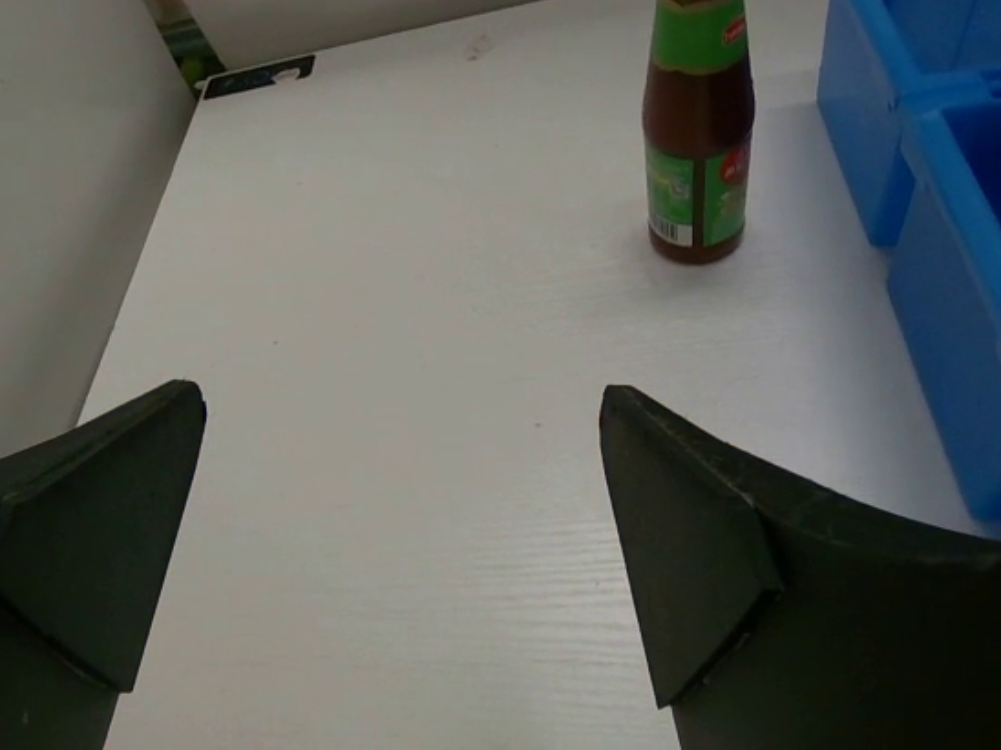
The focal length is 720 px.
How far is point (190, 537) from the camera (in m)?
0.398
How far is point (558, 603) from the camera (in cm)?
32.3
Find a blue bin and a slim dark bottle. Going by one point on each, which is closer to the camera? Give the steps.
Blue bin: at (954, 283), depth ≈ 28.3 cm
Slim dark bottle: at (698, 93), depth ≈ 32.4 cm
Comparison: 28.3 < 32.4
Closer: blue bin
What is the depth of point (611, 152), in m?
0.481
